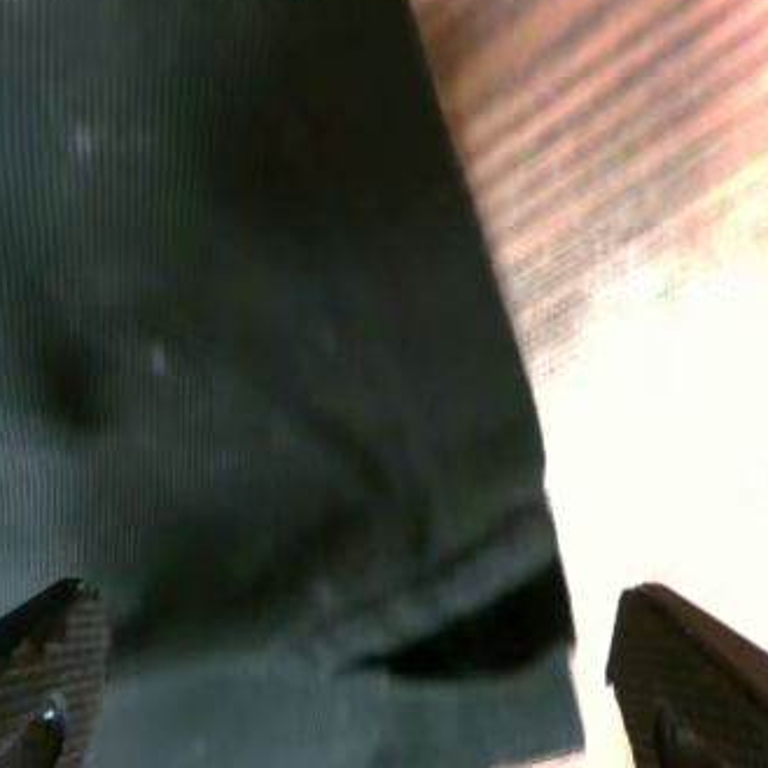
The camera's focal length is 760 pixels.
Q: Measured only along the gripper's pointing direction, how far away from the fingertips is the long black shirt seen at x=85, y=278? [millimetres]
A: 35
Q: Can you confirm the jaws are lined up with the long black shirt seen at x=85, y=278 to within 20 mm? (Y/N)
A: N
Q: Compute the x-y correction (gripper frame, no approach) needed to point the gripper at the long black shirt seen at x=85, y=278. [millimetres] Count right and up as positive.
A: [-41, 33]
